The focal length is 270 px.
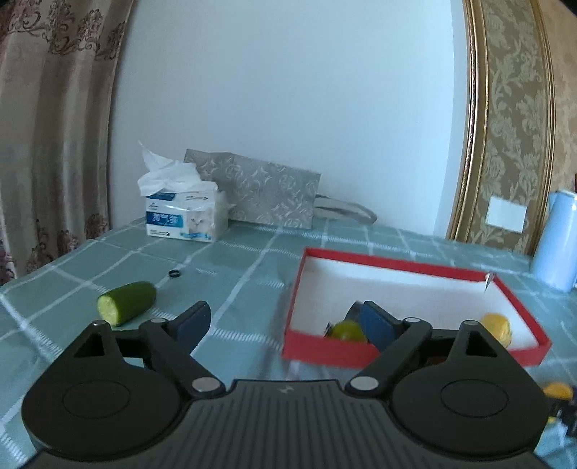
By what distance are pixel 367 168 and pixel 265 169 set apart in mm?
403

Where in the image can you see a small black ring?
(174, 273)

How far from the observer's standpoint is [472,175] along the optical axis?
2.119 ft

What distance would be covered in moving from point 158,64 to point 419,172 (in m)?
1.02

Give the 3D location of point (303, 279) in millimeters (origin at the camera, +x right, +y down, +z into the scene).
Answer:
(23, 52, 358)

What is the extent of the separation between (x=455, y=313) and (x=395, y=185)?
576 millimetres

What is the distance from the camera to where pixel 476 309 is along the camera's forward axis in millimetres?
312

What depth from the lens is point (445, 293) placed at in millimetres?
348

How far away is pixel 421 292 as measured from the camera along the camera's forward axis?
1.149ft

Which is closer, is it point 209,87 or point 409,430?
point 409,430

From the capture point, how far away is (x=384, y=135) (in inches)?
29.80

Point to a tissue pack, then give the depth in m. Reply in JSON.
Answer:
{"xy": [184, 217], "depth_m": 0.425}

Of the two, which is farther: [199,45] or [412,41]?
[199,45]

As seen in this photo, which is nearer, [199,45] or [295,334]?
[295,334]

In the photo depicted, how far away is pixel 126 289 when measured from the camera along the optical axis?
0.771ft

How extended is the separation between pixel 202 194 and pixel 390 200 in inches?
23.98

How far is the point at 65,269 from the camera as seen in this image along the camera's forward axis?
291mm

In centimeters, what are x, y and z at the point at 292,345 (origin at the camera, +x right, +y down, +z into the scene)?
(0.5, 8.9, 21.5)

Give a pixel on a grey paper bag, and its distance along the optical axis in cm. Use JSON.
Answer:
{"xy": [260, 191], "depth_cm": 54.4}

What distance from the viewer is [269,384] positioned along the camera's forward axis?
6.0cm
